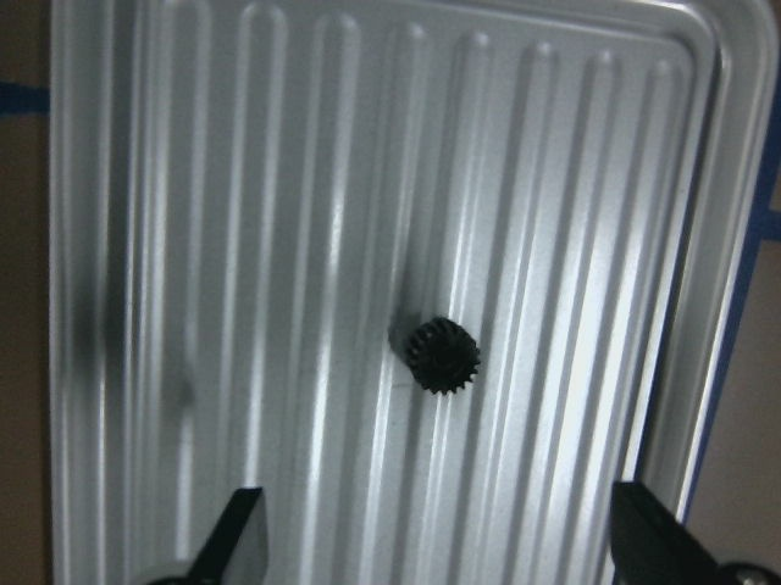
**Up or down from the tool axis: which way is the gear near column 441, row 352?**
up

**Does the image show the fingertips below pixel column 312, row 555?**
no

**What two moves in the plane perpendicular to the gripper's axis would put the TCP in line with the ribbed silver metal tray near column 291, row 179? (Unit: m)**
0.041 meters to the left / 0.089 meters up

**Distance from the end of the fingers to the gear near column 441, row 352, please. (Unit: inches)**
1.6 inches

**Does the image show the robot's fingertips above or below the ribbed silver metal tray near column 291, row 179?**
below

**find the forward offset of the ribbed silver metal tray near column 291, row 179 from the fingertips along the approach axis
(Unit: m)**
0.015 meters

